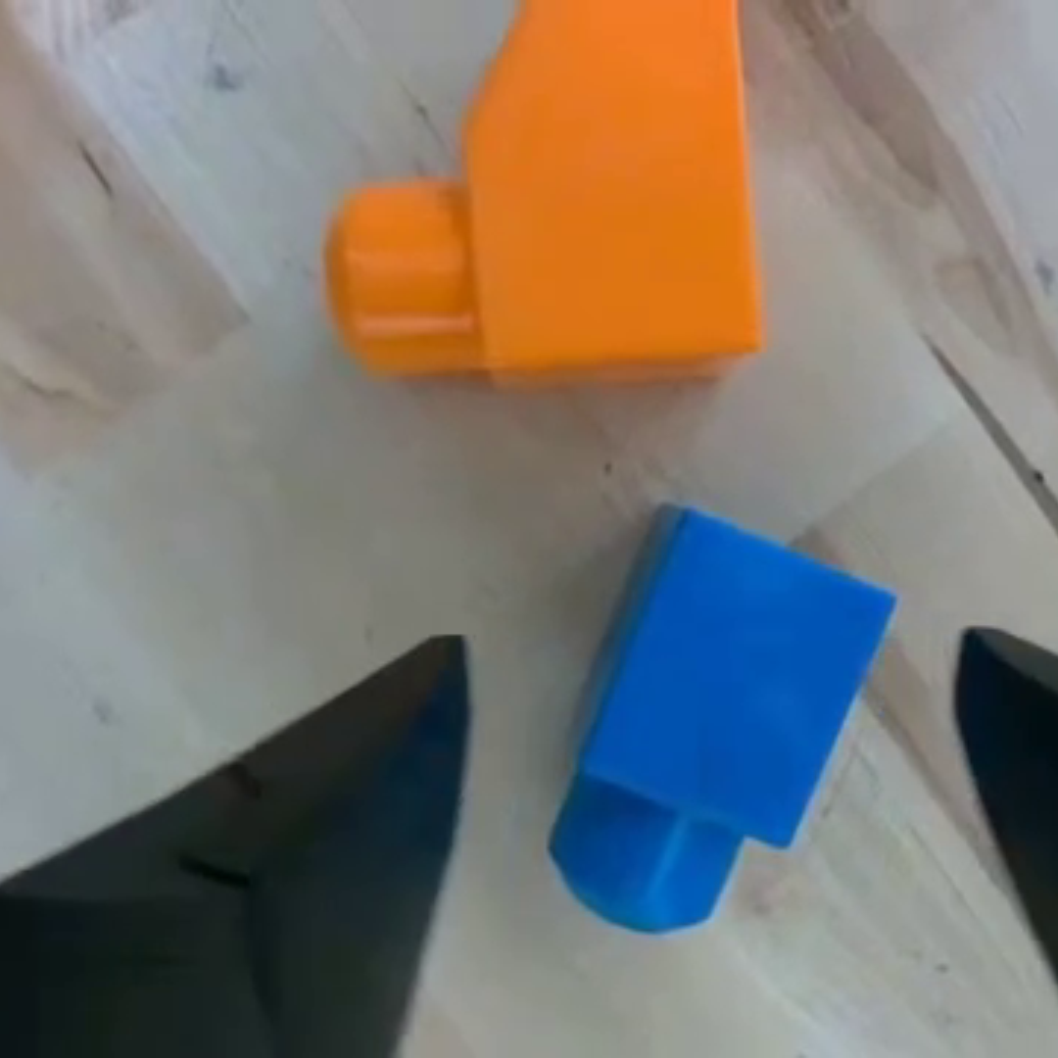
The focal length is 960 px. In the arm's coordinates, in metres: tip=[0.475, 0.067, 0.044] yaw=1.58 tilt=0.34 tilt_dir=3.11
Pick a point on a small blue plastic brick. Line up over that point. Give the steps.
Small blue plastic brick: pixel (750, 627)
Where the gripper would land: (724, 660)
Gap right in the picture ≈ 0.004 m
Gap up in the picture ≈ 0.005 m
Picture right, in the arm's axes = (cos(yaw), sin(yaw)) = (cos(1.58), sin(1.58)) = (-0.009, 1.000)
Picture up, in the arm's axes = (-sin(yaw), cos(yaw)) = (-1.000, -0.009)
Move = gap right * picture right + gap up * picture up = 0.004 * (-0.009, 1.000) + 0.005 * (-1.000, -0.009) = (-0.005, 0.004) m
Goal = tip + move = (0.475, 0.067) + (-0.005, 0.004) = (0.470, 0.071) m
Distance to move = sqrt((-0.005)^2 + 0.004^2) = 0.006 m
Lined up before the move (within 0.02 m)? 0.006 < 0.02, so yes
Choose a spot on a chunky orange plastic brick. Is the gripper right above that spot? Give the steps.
Chunky orange plastic brick: pixel (553, 268)
Where the gripper would land: (724, 660)
Gap right in the picture ≈ -0.023 m
Gap up in the picture ≈ 0.051 m
Picture right, in the arm's axes = (cos(yaw), sin(yaw)) = (cos(1.58), sin(1.58)) = (-0.009, 1.000)
Picture up, in the arm's axes = (-sin(yaw), cos(yaw)) = (-1.000, -0.009)
Move = gap right * picture right + gap up * picture up = -0.023 * (-0.009, 1.000) + 0.051 * (-1.000, -0.009) = (-0.051, -0.023) m
Goal = tip + move = (0.475, 0.067) + (-0.051, -0.023) = (0.424, 0.044) m
Distance to move = sqrt((-0.051)^2 + (-0.023)^2) = 0.056 m
Lined up (within 0.02 m)? 0.056 >= 0.02, so no
